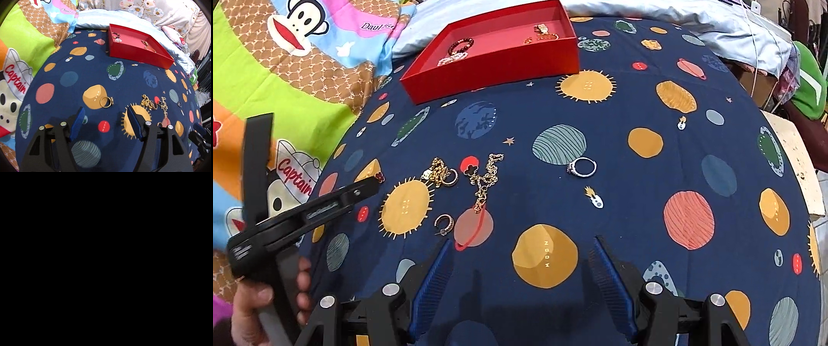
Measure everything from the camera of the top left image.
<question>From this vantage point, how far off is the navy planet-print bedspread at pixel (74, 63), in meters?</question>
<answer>Approx. 0.186 m.</answer>
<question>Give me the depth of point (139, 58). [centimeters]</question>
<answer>Approx. 21.8 cm.</answer>
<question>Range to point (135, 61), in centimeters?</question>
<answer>Approx. 22.5 cm.</answer>
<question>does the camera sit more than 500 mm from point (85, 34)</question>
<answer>No.</answer>
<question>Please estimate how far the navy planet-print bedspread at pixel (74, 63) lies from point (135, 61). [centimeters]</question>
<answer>Approx. 17.2 cm.</answer>
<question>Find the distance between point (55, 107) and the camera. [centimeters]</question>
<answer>Approx. 12.1 cm.</answer>
